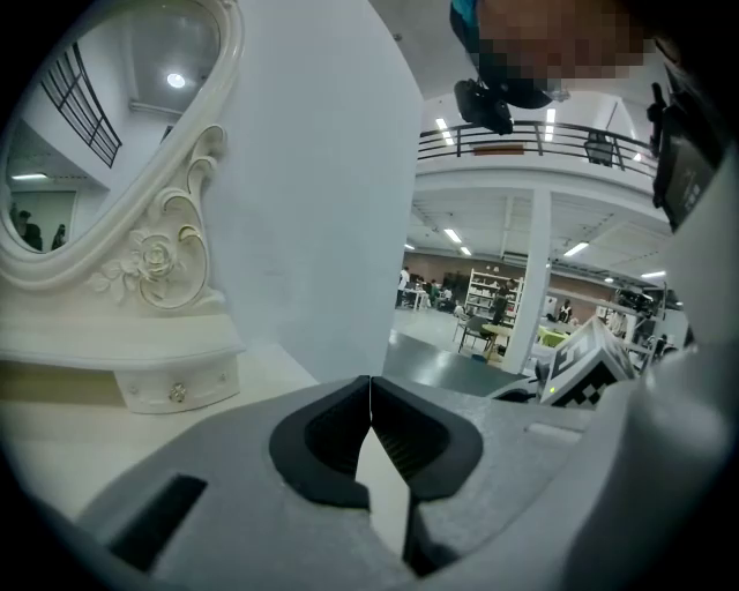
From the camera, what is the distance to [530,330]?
217.9 centimetres

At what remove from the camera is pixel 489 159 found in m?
1.888

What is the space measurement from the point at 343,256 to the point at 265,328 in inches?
11.15

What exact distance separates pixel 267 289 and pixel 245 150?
282mm

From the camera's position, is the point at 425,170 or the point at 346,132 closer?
the point at 346,132

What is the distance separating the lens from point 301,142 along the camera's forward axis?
312 mm

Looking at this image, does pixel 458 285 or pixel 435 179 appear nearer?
pixel 435 179

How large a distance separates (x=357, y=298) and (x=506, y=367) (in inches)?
126.30

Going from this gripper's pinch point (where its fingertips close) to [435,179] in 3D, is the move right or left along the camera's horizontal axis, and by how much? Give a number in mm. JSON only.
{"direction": "right", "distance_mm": 1055}

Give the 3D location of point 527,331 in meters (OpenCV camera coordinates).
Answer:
(2.465, 0.630, 2.215)

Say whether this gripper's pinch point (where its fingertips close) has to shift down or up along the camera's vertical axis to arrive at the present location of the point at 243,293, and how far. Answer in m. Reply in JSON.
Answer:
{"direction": "up", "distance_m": 0.050}

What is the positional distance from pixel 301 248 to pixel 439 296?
498.3cm

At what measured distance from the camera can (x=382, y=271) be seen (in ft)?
2.199

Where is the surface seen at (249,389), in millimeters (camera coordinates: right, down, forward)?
(-172, 138, 200)

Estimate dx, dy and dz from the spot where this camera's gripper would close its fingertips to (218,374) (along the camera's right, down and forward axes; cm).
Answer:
(-21.0, 5.6, 6.6)

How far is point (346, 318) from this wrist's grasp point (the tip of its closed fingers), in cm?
45.9

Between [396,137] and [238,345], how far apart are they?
84.2 centimetres

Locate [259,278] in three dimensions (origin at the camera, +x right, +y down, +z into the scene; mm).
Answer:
(-232, -28, 325)

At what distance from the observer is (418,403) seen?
0.231ft

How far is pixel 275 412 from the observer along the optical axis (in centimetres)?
6.0

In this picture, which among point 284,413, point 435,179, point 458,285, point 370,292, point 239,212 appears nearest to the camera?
point 284,413

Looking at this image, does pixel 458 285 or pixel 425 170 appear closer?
pixel 425 170

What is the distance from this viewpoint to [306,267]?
41.2 cm

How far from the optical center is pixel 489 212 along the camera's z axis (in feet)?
10.178

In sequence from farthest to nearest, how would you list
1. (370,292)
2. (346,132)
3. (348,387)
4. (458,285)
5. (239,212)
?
1. (458,285)
2. (370,292)
3. (346,132)
4. (239,212)
5. (348,387)

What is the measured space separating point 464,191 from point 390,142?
2546 millimetres

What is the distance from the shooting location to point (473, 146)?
2.196m
